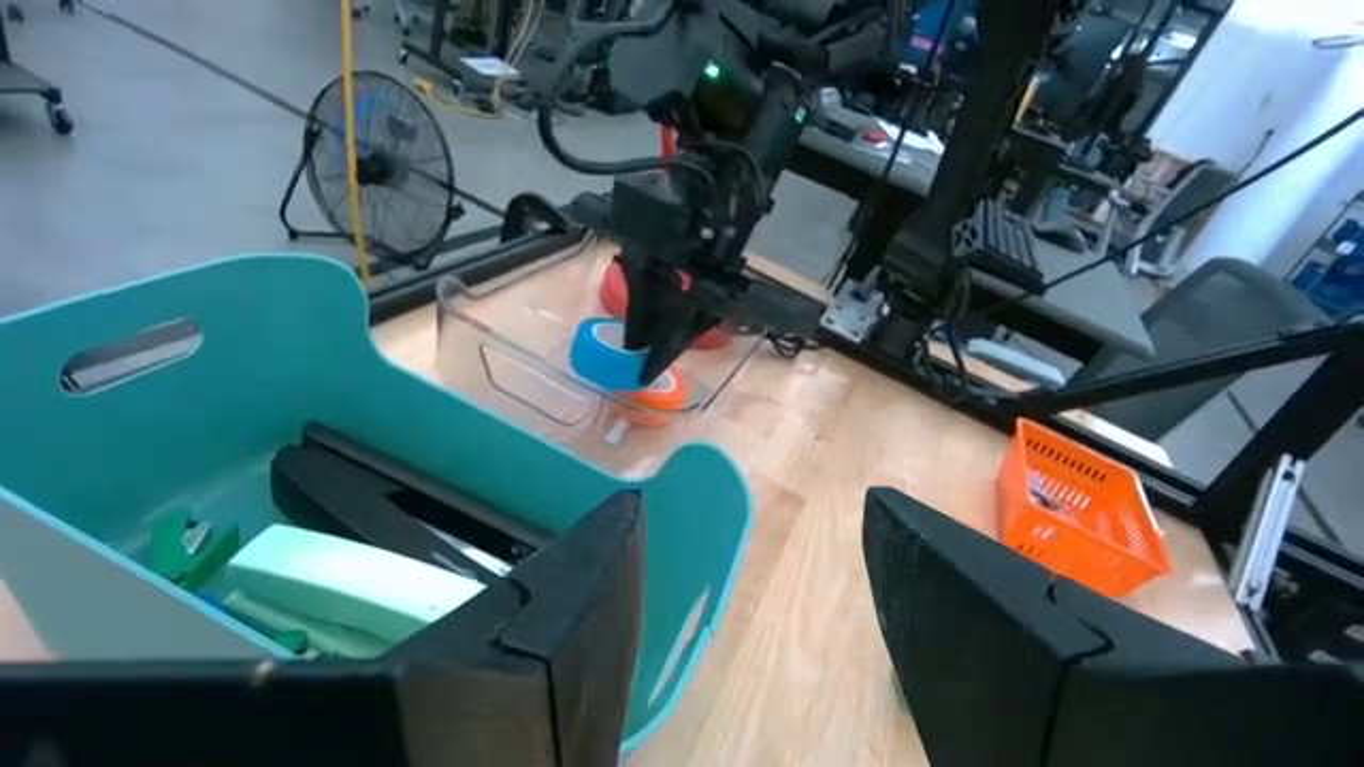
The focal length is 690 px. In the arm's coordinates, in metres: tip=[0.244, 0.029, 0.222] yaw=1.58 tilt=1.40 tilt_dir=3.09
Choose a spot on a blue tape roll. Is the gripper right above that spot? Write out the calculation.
Blue tape roll: at (608, 365)
Going straight down, the gripper lands: below the picture
Offset right in the picture ≈ -0.012 m
Offset up in the picture ≈ 0.324 m
Picture right, in the arm's axes = (cos(yaw), sin(yaw)) = (cos(1.58), sin(1.58)) = (-0.009, 1.000)
Picture up, in the arm's axes = (-sin(yaw), cos(yaw)) = (-1.000, -0.009)
Move = offset right × picture right + offset up × picture up = -0.012 × (-0.009, 1.000) + 0.324 × (-1.000, -0.009) = (-0.324, -0.015) m
Goal = tip + move = (0.244, 0.029) + (-0.324, -0.015) = (-0.080, 0.014) m
Length of the move = √((-0.324)² + (-0.015)²) = 0.324 m
Lined up (within 0.02 m)? 0.324 ≥ 0.02, so no
